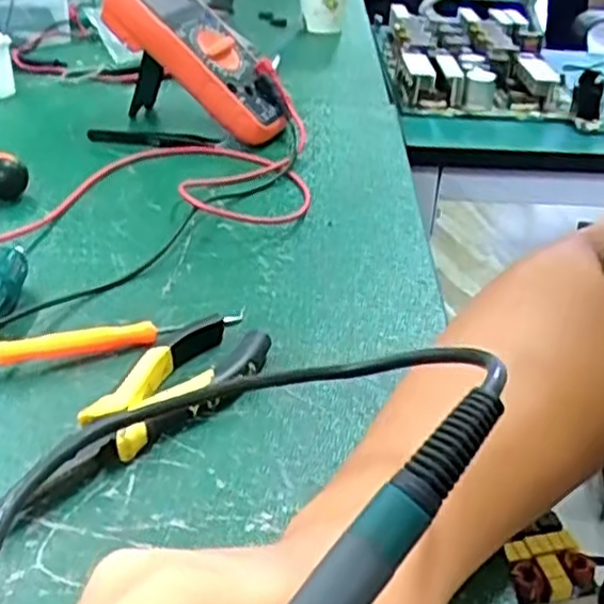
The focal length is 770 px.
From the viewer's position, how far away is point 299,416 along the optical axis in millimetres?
361

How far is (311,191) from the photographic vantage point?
0.57 metres

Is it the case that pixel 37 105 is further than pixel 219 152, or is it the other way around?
pixel 37 105

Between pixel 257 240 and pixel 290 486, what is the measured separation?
0.21 meters

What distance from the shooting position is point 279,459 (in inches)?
13.49

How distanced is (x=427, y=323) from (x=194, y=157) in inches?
10.44

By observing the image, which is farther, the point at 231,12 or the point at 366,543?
the point at 231,12

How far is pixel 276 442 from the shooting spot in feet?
1.15

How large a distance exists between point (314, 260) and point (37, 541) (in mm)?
247

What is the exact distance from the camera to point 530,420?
0.28 metres

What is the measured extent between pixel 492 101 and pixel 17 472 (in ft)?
1.89

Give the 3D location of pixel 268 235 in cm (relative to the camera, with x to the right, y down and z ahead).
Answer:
(-2.2, -4.3, 50.4)

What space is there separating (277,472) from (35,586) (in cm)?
10.5

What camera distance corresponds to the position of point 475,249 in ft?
6.79

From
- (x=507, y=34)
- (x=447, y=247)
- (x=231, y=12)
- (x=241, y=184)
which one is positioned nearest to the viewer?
(x=241, y=184)

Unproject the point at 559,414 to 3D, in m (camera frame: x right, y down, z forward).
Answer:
(0.097, 0.042, 0.289)

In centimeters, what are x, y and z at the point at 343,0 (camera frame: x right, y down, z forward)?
(4.9, -36.3, 92.6)

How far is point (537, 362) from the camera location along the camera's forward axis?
302 mm

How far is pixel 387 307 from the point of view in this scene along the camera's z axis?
446 millimetres

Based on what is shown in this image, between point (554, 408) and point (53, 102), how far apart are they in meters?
0.55

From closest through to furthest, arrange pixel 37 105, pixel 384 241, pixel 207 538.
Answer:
pixel 207 538
pixel 384 241
pixel 37 105

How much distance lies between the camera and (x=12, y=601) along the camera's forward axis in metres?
0.28
